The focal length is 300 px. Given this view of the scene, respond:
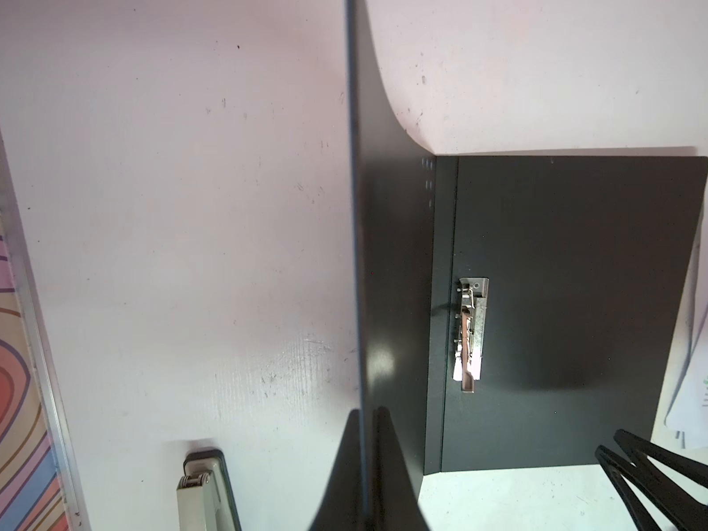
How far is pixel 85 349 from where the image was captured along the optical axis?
0.27 m

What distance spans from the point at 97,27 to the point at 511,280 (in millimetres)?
392

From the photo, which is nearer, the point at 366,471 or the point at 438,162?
the point at 366,471

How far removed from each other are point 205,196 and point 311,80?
12.5cm

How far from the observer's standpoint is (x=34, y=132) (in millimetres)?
237

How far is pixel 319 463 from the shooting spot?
0.31 metres

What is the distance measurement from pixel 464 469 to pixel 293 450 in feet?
0.61

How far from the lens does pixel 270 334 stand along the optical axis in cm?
28.1

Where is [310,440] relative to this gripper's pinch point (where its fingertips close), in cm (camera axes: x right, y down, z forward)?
(-4.5, 11.7, 21.1)

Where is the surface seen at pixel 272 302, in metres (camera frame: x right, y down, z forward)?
(-0.074, 0.032, 0.274)

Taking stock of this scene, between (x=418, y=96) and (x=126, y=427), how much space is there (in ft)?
1.28

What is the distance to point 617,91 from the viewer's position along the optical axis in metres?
0.25

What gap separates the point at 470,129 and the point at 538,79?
0.07 metres

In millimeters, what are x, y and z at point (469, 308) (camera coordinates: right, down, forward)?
(112, 38, 285)

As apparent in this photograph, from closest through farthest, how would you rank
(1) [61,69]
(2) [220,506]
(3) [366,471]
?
(3) [366,471] → (1) [61,69] → (2) [220,506]

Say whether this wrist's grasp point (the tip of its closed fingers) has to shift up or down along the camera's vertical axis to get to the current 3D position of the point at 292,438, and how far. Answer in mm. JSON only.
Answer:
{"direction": "down", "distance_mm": 114}

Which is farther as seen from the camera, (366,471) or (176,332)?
(176,332)

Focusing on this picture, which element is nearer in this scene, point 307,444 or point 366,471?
point 366,471

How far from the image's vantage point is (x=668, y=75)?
25.4cm

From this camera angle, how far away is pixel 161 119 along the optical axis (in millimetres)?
239

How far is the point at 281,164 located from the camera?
25.1cm

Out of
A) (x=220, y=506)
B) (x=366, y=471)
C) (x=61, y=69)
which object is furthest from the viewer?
(x=220, y=506)

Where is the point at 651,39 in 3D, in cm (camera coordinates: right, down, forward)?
(25.8, -18.3, 24.8)

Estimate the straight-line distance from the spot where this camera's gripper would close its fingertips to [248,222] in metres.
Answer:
0.21

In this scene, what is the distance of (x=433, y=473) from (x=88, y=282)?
376 mm

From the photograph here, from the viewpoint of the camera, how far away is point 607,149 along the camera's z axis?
0.26 meters

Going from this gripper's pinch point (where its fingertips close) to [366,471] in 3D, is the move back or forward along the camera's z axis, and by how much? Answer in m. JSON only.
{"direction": "back", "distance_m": 0.026}
